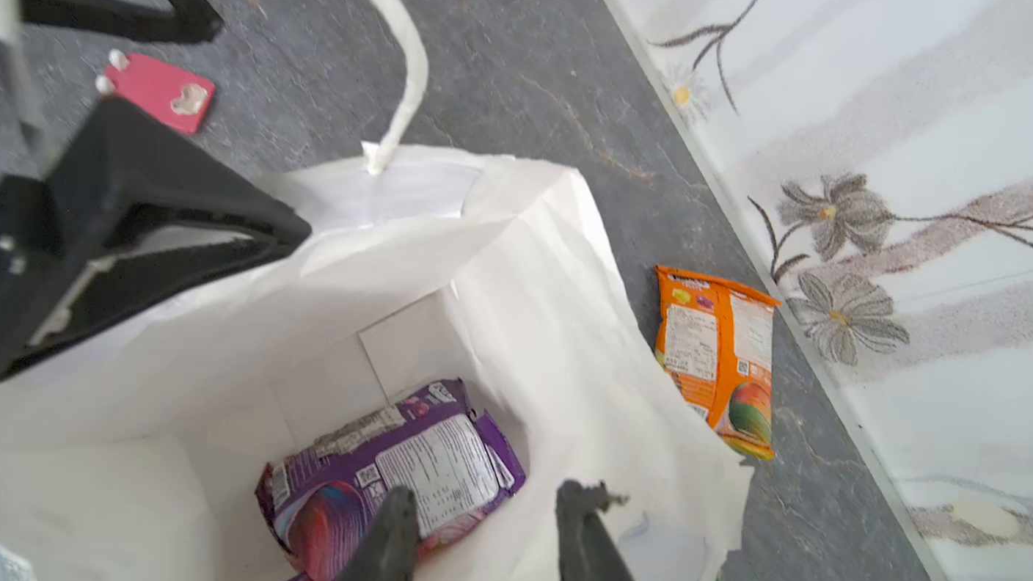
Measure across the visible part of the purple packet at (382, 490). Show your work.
True span: about 14.6 cm
Opposite edges: (277, 541), (501, 433)
Span in the image = sqrt((501 - 277)^2 + (541 - 433)^2) = 249 px
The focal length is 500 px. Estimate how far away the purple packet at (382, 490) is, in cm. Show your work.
Distance from the camera = focal length * true span / span in the image = 500 * 14.6 / 249 = 29.3 cm
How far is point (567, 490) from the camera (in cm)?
10.6
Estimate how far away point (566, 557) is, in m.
0.080
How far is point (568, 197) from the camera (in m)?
0.188
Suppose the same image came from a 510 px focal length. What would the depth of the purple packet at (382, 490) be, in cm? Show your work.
Distance from the camera = focal length * true span / span in the image = 510 * 14.6 / 249 = 29.9 cm
